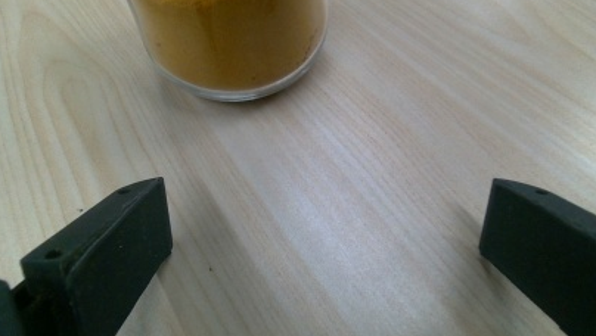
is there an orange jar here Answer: yep
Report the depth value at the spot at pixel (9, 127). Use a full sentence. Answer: Looking through the camera, the spot at pixel (9, 127) is about 14.9cm away.
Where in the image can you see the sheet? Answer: This photo doesn't show any sheet.
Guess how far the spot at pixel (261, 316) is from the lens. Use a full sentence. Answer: Seen from the camera, the spot at pixel (261, 316) lies at a depth of 11.3cm.
